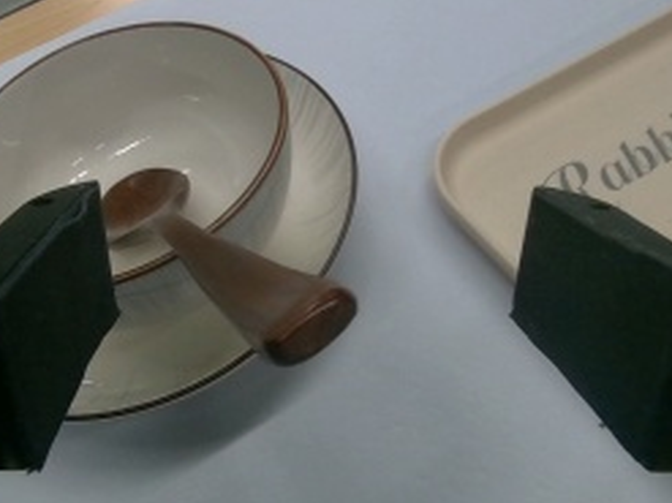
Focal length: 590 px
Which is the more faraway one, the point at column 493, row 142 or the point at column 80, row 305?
The point at column 493, row 142
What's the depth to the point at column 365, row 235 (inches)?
About 9.4 inches
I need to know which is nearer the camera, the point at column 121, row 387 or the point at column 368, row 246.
The point at column 121, row 387
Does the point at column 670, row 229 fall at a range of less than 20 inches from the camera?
Yes
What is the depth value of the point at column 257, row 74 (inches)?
About 7.8 inches
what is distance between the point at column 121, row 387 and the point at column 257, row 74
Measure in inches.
About 4.5 inches
